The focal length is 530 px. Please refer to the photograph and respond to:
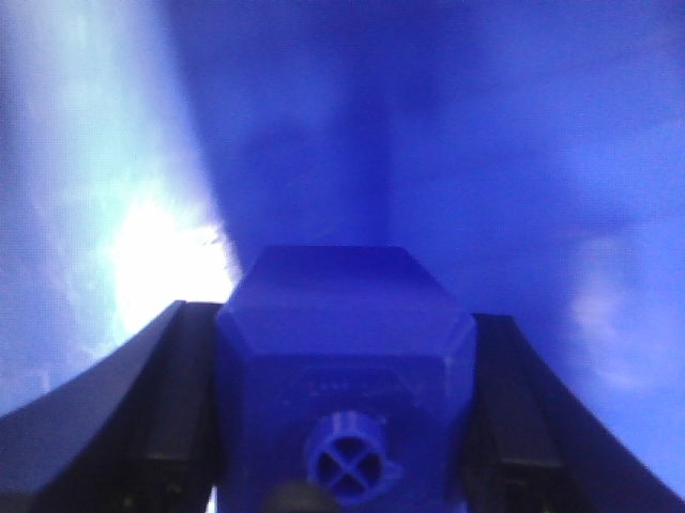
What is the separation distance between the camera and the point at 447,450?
84 mm

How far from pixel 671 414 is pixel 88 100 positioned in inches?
9.29

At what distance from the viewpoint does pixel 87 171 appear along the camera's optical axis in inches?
7.62

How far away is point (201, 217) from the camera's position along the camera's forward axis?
19.2 centimetres

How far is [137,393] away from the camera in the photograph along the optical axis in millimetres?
83

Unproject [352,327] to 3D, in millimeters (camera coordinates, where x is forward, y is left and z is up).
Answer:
(84, -4, -15)

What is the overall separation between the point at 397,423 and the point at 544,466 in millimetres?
21

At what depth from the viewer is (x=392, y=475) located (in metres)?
0.083

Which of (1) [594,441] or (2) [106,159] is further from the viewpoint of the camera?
(2) [106,159]

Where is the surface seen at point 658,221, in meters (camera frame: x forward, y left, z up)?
(0.187, -0.117, 0.004)

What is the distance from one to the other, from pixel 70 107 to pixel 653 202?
0.695ft

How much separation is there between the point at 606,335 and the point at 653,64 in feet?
0.318

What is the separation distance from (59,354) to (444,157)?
0.510ft

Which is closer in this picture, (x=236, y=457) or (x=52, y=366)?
(x=236, y=457)

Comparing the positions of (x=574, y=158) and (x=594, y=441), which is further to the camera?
(x=574, y=158)

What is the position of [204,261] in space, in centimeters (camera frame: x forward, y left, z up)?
(19.1, 4.4, -1.0)

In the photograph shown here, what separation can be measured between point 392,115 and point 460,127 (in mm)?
25

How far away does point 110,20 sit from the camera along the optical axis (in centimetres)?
19.4

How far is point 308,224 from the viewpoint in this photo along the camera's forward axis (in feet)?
0.631

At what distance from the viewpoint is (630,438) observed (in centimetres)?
18.7

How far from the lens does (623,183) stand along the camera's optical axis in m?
0.188
